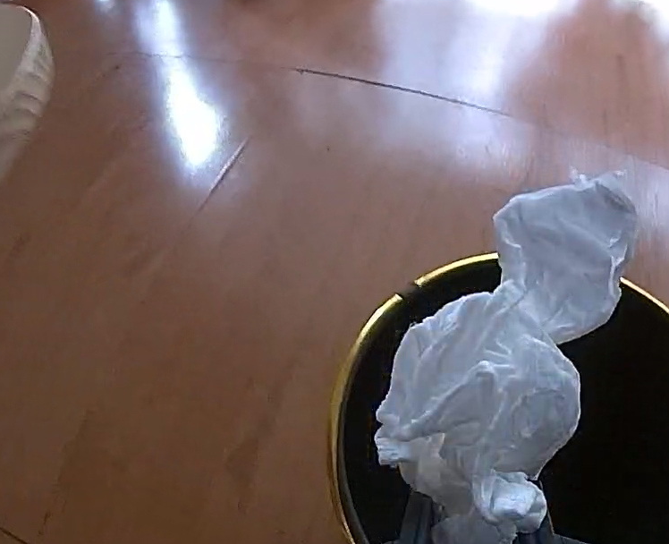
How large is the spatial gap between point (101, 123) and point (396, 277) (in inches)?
22.95

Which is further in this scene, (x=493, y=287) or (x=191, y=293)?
(x=191, y=293)

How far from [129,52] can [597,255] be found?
110.3cm

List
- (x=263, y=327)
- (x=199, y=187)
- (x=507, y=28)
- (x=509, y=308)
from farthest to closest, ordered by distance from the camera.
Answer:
(x=507, y=28)
(x=199, y=187)
(x=263, y=327)
(x=509, y=308)

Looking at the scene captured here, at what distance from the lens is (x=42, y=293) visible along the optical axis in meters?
0.647

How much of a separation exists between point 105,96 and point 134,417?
2.037 feet

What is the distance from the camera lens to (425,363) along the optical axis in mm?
105

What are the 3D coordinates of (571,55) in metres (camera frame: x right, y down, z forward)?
(0.441, -0.452, 0.972)

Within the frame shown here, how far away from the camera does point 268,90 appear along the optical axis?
0.873 m

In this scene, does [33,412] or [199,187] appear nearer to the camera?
[33,412]

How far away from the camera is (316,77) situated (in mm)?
892

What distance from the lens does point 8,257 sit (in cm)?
69.1

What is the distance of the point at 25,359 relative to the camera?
592 mm

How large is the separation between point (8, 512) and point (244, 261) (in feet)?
1.315

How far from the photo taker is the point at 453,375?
99mm

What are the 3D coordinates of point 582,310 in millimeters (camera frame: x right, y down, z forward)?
(49, 7, 100)

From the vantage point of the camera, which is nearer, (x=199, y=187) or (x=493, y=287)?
(x=493, y=287)

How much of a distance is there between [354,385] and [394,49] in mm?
819

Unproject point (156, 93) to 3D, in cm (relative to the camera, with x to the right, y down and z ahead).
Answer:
(-31.9, -31.2, 88.8)

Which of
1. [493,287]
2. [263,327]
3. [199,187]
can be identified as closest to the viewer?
[493,287]

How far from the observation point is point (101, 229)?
705mm

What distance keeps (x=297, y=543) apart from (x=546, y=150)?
25.44 inches

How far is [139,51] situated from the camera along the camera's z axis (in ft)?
3.252
